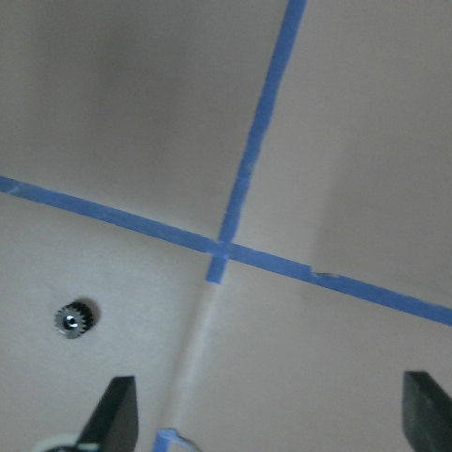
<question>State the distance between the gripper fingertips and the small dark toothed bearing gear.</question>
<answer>Around 167 millimeters</answer>
